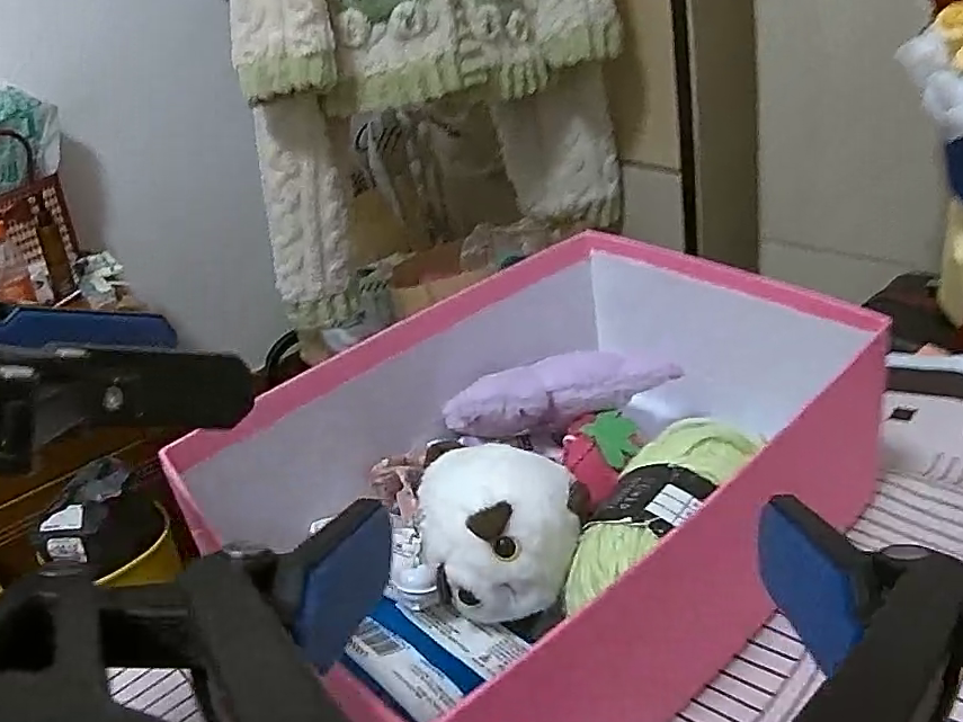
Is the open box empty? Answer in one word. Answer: No
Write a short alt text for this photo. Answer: A pink box holding a panda-like plush toy, green yarn and other soft items, seen between dark gripper fingers.
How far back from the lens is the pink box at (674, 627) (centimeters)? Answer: 29.5 centimeters
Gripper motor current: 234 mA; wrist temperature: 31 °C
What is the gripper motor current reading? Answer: The gripper motor current is 234 mA.
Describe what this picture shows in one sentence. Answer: An open pink box with a white interior sits on a striped surface, holding a white plush with dark ears, a fuzzy purple item, light green yarn and a red and green item, with a cream knitted garment hanging behind it.
